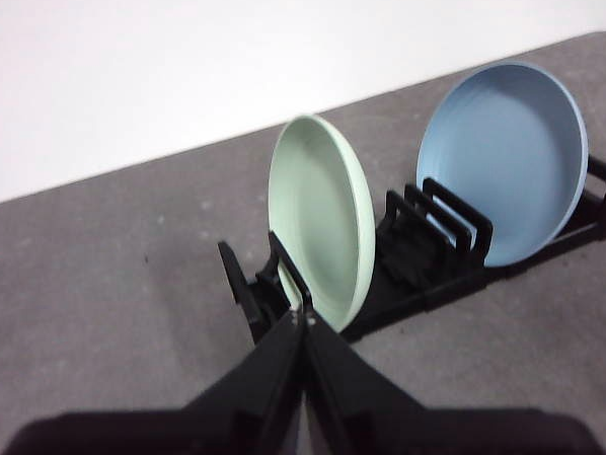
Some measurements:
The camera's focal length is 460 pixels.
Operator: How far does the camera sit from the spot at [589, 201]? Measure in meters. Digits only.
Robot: 0.490
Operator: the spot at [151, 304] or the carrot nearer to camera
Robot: Not visible.
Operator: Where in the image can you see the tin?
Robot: Tin not visible.
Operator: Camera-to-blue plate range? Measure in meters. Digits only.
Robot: 0.486
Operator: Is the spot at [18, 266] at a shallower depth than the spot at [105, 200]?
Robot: Yep.
